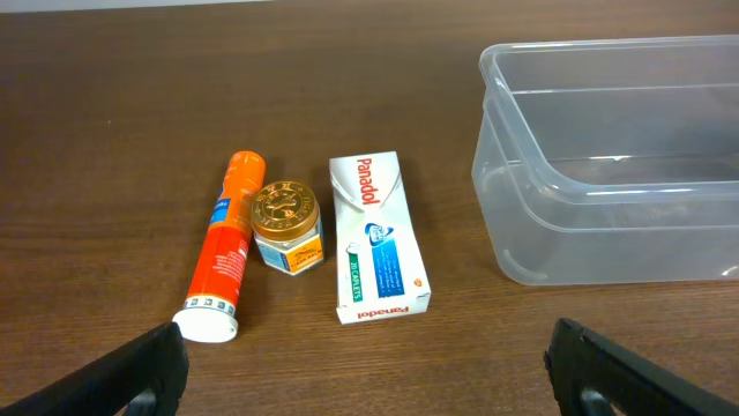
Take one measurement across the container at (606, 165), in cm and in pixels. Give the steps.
Actual size ≈ 15.4 cm
Edges: (604, 41), (609, 282)
Size in the image = √((609 − 604)² + (282 − 41)²) = 241 px
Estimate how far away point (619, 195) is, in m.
0.170
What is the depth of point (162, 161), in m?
0.323
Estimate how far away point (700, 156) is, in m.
0.314
